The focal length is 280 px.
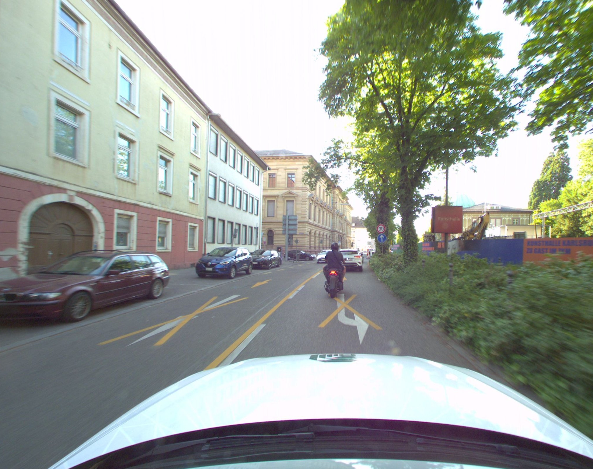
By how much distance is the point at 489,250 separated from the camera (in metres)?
13.3

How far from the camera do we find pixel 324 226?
59679 millimetres

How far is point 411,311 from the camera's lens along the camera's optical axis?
647cm

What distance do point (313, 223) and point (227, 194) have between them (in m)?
25.3

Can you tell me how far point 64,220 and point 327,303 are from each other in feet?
33.4

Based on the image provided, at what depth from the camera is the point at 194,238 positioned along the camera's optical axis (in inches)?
826

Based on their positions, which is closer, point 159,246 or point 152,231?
point 152,231

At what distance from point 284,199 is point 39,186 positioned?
125ft

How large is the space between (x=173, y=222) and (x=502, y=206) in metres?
65.2

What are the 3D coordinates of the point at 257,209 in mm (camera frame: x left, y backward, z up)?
(4381, -34539, 2847)

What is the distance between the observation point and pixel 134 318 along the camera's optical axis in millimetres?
6832

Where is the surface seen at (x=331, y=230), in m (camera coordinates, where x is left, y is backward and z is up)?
(-8.53, -65.54, 0.95)

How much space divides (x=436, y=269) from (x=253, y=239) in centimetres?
2632

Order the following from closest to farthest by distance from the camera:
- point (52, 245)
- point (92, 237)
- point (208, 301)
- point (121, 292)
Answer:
point (121, 292) → point (208, 301) → point (52, 245) → point (92, 237)

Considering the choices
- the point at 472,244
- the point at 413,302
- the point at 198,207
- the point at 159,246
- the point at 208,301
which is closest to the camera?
the point at 413,302

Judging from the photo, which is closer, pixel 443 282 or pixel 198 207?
pixel 443 282

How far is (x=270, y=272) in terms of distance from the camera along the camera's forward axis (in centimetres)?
1915

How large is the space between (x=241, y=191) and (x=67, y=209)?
1826 cm

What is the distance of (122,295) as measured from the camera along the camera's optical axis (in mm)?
7687

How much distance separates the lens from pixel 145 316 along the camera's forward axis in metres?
7.01

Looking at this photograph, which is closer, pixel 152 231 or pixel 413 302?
pixel 413 302

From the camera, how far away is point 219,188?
24.4 metres

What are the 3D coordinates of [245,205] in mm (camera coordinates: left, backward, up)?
(5116, -30834, 2963)
